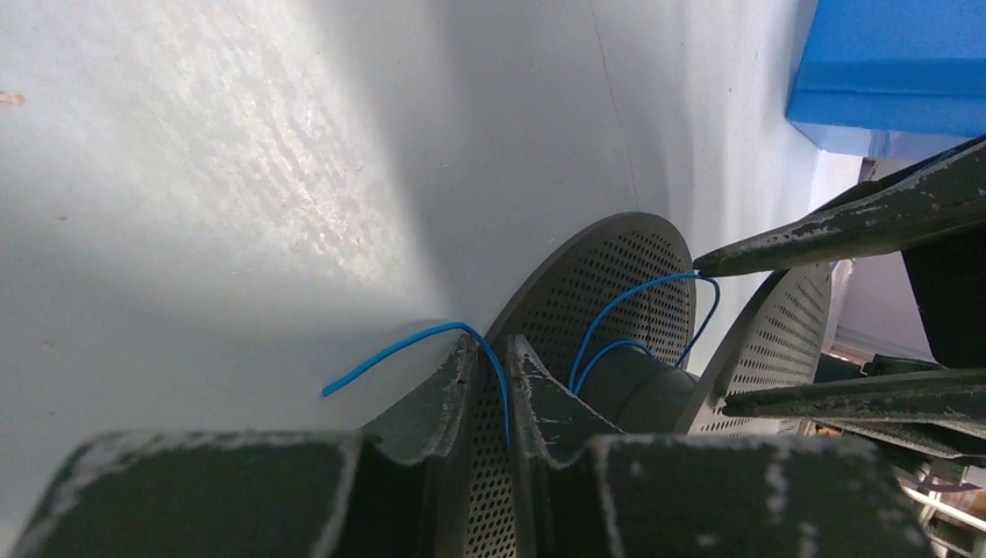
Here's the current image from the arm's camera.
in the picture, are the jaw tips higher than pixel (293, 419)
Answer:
yes
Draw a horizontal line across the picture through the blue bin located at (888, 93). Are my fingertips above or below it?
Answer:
below
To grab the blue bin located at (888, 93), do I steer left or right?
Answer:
right
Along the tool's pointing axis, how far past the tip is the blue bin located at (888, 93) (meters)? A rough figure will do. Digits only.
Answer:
0.16
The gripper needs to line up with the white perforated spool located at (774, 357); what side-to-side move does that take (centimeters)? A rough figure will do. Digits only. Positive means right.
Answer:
9
